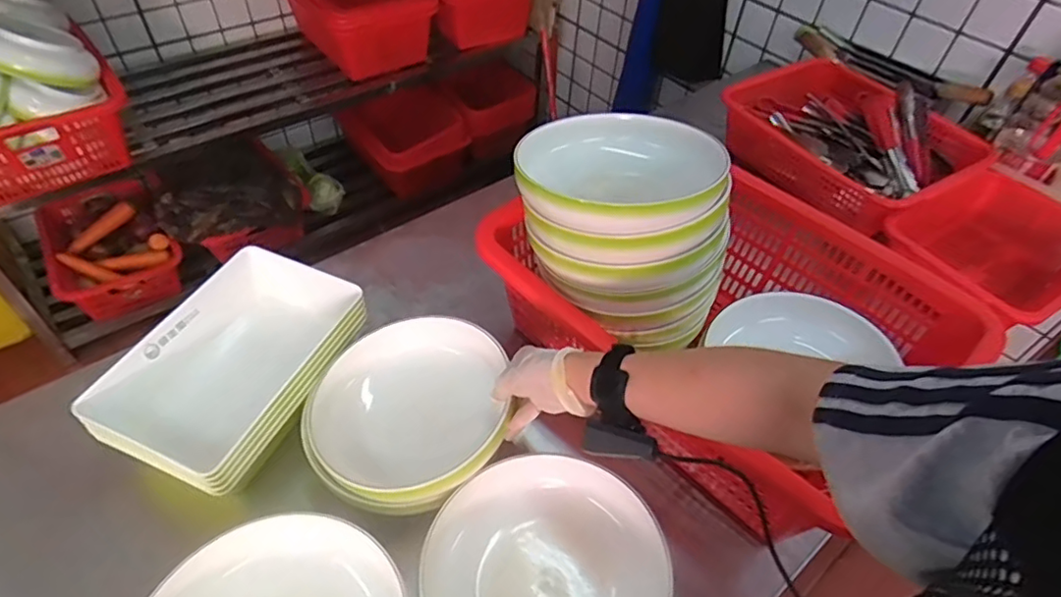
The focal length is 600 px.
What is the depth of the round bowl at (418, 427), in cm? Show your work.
Edges: (301, 413), (510, 413)
True size ≈ 25.8 cm
Size in the image = 510 - 301 = 209 px
Depth = focal length × true size / size in the image = 600 × 25.8 / 209 = 74.1 cm
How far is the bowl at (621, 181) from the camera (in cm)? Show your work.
Edges: (514, 173), (730, 173)
True size ≈ 26.1 cm
Size in the image = 730 - 514 = 216 px
Depth = focal length × true size / size in the image = 600 × 26.1 / 216 = 72.5 cm
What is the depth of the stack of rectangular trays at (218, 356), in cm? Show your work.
Edges: (137, 459), (325, 273)
True size ≈ 33.8 cm
Size in the image = √((325 - 137)² + (459 - 273)²) = 264 px
Depth = focal length × true size / size in the image = 600 × 33.8 / 264 = 76.8 cm
